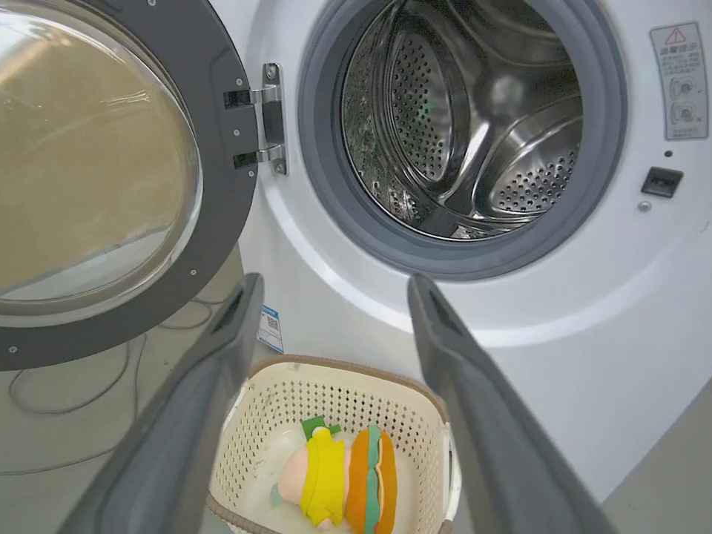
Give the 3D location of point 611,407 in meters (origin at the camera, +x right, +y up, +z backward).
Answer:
(0.268, -0.148, -0.393)

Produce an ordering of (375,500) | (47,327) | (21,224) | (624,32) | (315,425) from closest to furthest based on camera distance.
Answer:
(624,32), (21,224), (47,327), (375,500), (315,425)

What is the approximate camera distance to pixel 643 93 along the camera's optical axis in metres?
0.280

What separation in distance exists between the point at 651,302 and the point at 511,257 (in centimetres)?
12.3

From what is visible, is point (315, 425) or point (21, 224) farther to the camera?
point (315, 425)

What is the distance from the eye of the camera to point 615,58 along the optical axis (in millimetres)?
279

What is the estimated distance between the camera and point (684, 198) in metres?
0.294

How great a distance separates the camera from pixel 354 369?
21.63 inches

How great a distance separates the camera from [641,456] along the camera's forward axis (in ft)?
1.321

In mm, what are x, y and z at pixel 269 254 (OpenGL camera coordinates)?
(-143, 20, -594)

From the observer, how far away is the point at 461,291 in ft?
1.474

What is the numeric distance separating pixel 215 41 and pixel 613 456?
2.092 ft

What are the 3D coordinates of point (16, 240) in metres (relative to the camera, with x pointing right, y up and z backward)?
(-0.310, 0.024, -0.303)

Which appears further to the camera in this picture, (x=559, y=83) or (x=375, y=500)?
(x=559, y=83)

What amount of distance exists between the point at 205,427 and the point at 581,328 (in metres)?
0.398

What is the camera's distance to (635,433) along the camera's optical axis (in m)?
0.393

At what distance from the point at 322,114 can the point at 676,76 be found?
0.337 m

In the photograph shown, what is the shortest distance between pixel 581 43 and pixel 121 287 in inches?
18.37

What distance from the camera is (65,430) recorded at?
601mm

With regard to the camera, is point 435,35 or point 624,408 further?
point 435,35

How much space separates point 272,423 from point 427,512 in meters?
0.281

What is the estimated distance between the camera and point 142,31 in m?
0.324

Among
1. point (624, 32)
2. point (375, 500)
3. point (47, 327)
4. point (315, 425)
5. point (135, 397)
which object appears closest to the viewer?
point (624, 32)
